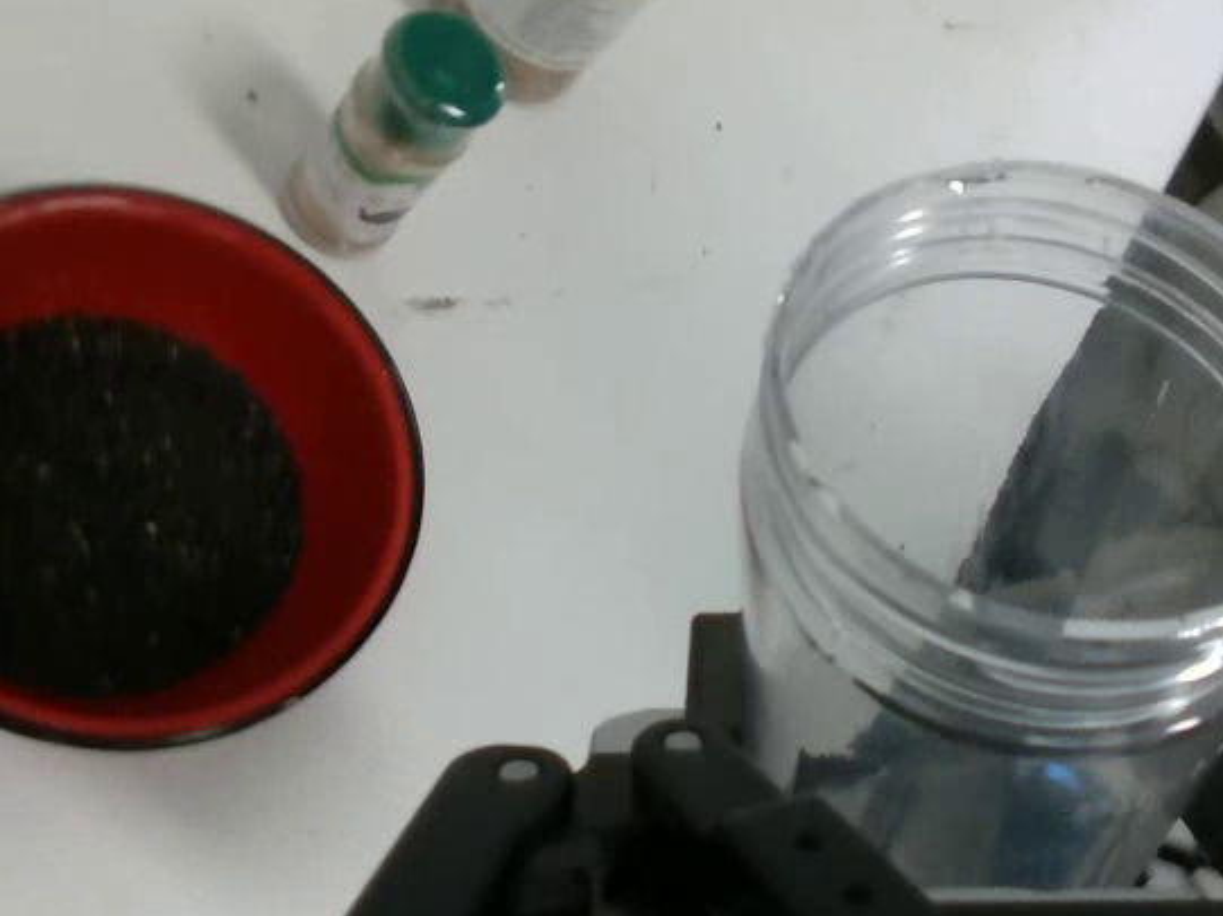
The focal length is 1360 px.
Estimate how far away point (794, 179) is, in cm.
59.5
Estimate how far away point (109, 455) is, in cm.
38.6
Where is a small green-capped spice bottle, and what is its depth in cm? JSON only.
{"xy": [396, 121], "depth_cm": 40.0}
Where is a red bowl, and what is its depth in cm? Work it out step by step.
Pixel: (340, 408)
Endpoints: (211, 209), (211, 736)
Apparent size = 736 − 209 = 527 px
Physical size ≈ 14.9 cm
Depth = focal length × physical size ÷ apparent size = 1360 × 14.9 ÷ 527 = 38.5 cm
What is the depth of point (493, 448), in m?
0.49
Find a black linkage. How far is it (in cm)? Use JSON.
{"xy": [749, 887], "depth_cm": 11.3}
